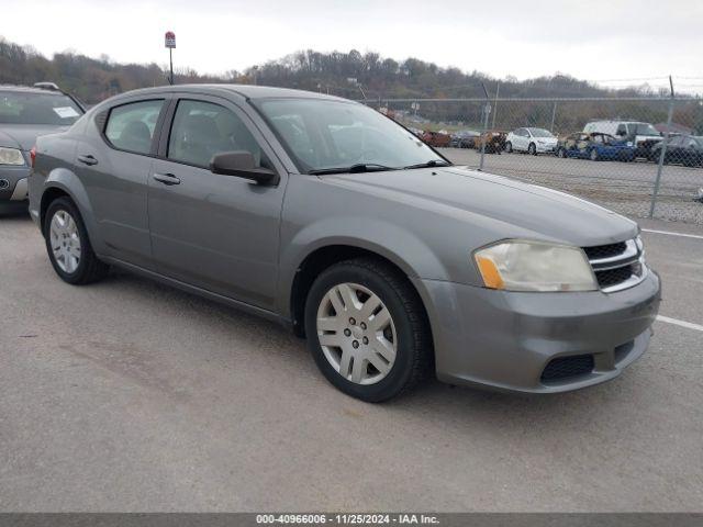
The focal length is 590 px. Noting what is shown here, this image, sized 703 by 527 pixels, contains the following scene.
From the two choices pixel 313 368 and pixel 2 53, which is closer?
pixel 313 368

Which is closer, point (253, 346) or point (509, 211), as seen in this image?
point (509, 211)

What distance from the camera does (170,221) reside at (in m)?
3.84

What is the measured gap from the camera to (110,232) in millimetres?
4348

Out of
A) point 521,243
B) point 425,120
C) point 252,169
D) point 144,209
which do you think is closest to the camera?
point 521,243

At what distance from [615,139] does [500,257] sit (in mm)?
16946

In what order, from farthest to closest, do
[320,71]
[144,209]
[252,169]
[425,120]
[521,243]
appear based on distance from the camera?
[320,71] → [425,120] → [144,209] → [252,169] → [521,243]

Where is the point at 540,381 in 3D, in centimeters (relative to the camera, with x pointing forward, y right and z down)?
(264, 84, 53)

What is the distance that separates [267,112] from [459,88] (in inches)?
575

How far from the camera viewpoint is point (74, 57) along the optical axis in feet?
83.9

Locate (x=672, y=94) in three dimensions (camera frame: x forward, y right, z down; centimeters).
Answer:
(862, 466, -244)

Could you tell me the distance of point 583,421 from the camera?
2971 mm

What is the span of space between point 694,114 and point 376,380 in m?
10.3

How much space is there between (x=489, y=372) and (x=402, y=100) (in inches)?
422

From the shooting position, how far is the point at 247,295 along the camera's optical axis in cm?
352

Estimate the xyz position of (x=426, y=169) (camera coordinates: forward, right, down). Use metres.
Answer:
(3.76, 0.48, -0.59)

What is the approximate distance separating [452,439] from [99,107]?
3769 mm

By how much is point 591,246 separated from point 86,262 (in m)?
3.74

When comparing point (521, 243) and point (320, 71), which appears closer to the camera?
point (521, 243)

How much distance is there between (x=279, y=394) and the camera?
314cm

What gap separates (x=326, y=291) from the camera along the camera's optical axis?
3107 millimetres

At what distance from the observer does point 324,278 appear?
122 inches

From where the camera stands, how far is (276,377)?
131 inches
